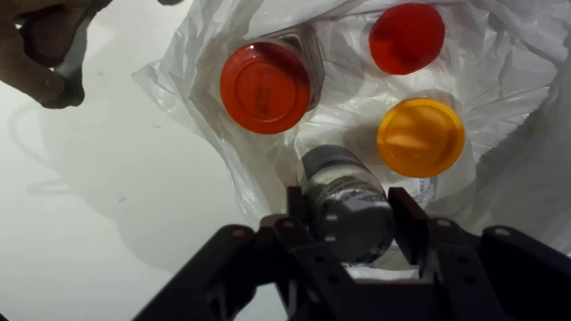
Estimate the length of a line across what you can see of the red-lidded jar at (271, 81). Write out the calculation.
Actual span ≈ 4.4 cm
Opposite edges: (260, 37), (285, 130)
Span in the image = √((285 - 260)² + (130 - 37)²) = 96 px
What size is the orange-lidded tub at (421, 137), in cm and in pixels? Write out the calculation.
Actual span ≈ 5.1 cm
Opposite edges: (420, 97), (420, 178)
Span in the image = 178 - 97 = 81 px
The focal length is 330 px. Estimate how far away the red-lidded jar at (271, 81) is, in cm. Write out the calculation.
Distance from the camera = focal length × actual span / span in the image = 330 × 4.4 / 96 = 15.1 cm
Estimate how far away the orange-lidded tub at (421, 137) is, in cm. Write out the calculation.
Distance from the camera = focal length × actual span / span in the image = 330 × 5.1 / 81 = 20.8 cm
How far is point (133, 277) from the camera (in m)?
0.390
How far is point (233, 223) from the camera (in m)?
0.330
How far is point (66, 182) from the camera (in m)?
0.339
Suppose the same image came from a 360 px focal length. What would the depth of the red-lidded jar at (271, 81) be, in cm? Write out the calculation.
Distance from the camera = focal length × actual span / span in the image = 360 × 4.4 / 96 = 16.5 cm
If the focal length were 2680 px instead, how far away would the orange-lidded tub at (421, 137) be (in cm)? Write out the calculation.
Distance from the camera = focal length × actual span / span in the image = 2680 × 5.1 / 81 = 168.7 cm
